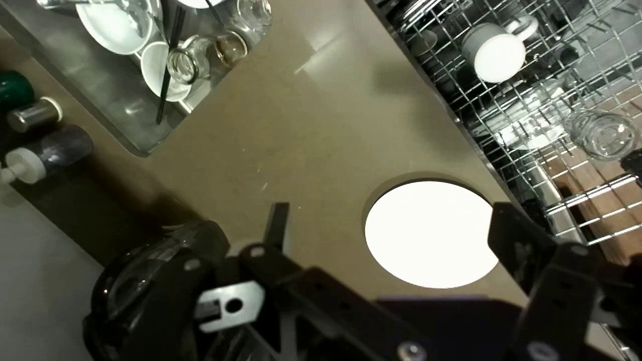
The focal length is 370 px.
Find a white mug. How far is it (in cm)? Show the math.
Pixel: (493, 49)
Opposite edges: (498, 25), (508, 79)
Size in the image = √((508 - 498)² + (79 - 25)²) = 55 px
Physical size ≈ 9.8 cm
Depth = focal length · physical size / size in the image = 370 · 9.8 / 55 = 65.9 cm
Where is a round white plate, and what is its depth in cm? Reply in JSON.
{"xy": [429, 217], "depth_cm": 55.6}
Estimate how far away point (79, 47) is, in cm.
69.0
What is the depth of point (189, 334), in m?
0.08
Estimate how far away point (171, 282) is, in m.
0.10
